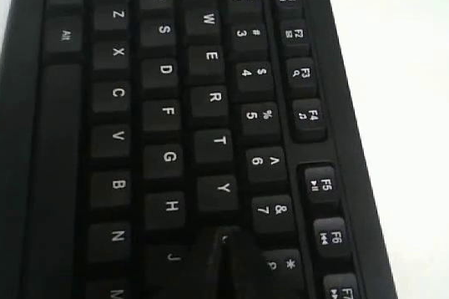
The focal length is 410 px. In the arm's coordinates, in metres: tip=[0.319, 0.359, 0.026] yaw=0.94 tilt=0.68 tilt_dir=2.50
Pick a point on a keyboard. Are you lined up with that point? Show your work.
Keyboard: at (164, 111)
Going straight down, the gripper lands at: (221, 285)
Error right in the picture ≈ -0.023 m
Error up in the picture ≈ 0.064 m
Picture right, in the arm's axes = (cos(yaw), sin(yaw)) = (cos(0.94), sin(0.94)) = (0.590, 0.808)
Picture up, in the arm's axes = (-sin(yaw), cos(yaw)) = (-0.808, 0.590)
Move = error right * picture right + error up * picture up = -0.023 * (0.590, 0.808) + 0.064 * (-0.808, 0.590) = (-0.065, 0.019) m
New position = tip + move = (0.319, 0.359) + (-0.065, 0.019) = (0.254, 0.378) m
Distance to move = sqrt((-0.065)^2 + 0.019^2) = 0.068 m
Lined up (within 0.02 m)? 0.068 >= 0.02, so no
